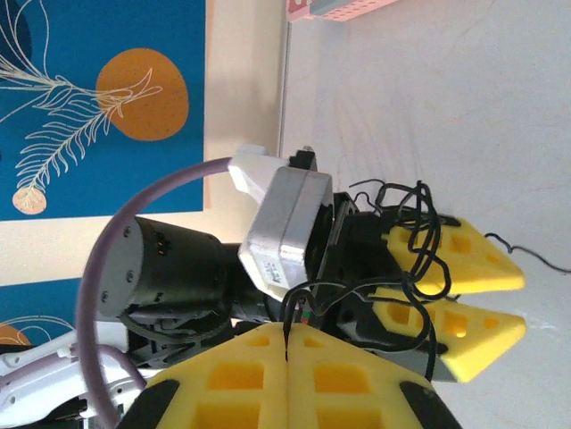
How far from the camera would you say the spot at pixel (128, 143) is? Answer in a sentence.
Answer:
The spot at pixel (128, 143) has a depth from the camera of 65.2 cm.
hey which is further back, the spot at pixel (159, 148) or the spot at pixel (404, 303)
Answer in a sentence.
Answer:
Checking the spot at pixel (159, 148) against the spot at pixel (404, 303), the farther from the camera turns out to be the spot at pixel (159, 148).
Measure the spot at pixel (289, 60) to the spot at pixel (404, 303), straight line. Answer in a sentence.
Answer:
The estimated distance from the spot at pixel (404, 303) to the spot at pixel (289, 60) is 56.5 cm.
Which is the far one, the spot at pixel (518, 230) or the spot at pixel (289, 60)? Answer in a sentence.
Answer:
From the camera's viewpoint, the farther of the spot at pixel (518, 230) and the spot at pixel (289, 60) is the spot at pixel (289, 60).
